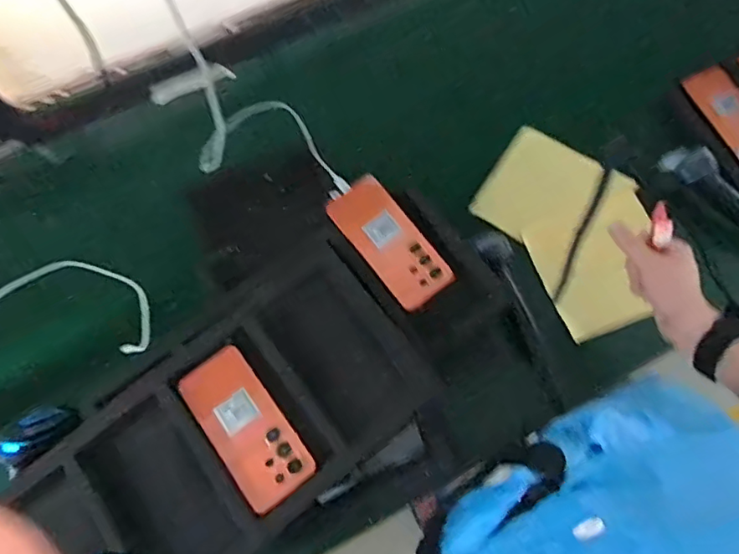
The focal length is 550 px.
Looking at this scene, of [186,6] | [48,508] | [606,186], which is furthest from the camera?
[606,186]

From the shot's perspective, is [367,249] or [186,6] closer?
[186,6]

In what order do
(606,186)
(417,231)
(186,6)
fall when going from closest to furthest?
(186,6) < (417,231) < (606,186)

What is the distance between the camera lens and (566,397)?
715mm

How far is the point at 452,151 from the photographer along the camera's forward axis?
2.738 ft

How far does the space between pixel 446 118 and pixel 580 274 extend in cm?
33.0

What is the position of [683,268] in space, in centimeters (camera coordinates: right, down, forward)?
(32.9, -0.9, 56.2)

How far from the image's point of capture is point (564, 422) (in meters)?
0.599

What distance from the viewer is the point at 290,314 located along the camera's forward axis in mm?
653

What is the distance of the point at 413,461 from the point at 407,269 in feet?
0.737

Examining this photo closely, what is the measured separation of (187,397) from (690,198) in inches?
29.27

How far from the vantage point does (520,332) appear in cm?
72.9

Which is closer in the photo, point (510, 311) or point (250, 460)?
point (250, 460)

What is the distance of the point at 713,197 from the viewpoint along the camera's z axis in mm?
765

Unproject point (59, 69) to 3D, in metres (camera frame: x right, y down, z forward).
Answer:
(-0.205, -0.138, 0.364)

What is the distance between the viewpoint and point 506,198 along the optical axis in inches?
34.36

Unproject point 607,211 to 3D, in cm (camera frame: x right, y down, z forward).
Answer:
(37.5, -10.4, 84.4)

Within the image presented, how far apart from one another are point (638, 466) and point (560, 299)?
51.5cm

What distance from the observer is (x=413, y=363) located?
65.7cm

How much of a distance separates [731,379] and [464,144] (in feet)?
1.629

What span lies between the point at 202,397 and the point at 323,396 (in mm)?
133

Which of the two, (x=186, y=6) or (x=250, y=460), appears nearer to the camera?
(x=186, y=6)

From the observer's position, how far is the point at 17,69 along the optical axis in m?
0.352
